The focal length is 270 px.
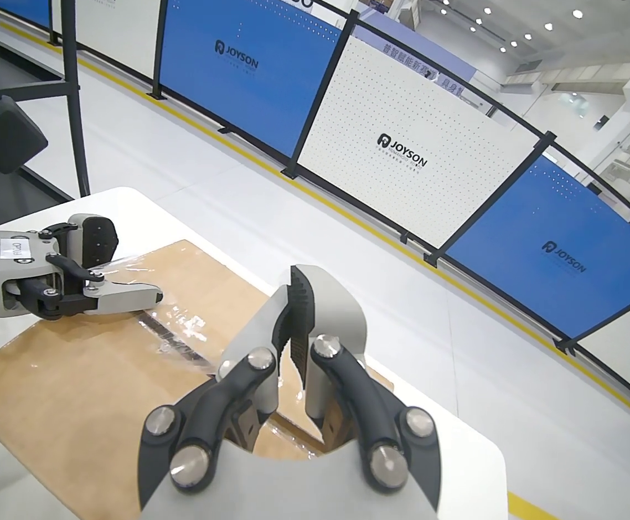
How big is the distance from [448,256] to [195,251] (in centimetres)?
250.6

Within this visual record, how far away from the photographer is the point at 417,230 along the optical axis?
244.0 cm

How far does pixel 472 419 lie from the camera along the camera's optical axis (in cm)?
136.8

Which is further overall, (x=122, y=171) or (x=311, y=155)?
(x=311, y=155)

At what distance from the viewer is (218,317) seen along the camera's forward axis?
27.0 cm

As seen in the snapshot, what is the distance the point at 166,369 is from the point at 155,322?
47mm

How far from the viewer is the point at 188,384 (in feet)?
0.70

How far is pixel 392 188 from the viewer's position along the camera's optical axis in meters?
2.31

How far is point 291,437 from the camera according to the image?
0.23m

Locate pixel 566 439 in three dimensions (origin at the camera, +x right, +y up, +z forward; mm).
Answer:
(1565, -1113, 1585)

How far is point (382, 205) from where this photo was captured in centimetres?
240.9

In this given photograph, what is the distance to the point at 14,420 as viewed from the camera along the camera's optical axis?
0.15 meters

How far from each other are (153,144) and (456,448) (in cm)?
225.8

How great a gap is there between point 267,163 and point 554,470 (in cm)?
281.7

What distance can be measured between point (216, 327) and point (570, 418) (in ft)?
8.46

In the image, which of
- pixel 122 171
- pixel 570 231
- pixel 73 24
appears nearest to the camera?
pixel 73 24

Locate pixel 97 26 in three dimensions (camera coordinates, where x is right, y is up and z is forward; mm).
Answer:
(-1970, 2136, 2216)

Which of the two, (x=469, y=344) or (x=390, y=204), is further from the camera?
(x=390, y=204)

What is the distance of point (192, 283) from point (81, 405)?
0.457ft

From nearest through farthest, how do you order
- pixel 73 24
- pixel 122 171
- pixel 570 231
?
pixel 73 24 < pixel 122 171 < pixel 570 231

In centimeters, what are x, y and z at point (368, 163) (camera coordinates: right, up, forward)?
(42.2, 76.4, 225.6)

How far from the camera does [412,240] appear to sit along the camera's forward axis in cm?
251.2

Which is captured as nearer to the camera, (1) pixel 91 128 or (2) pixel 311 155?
(1) pixel 91 128
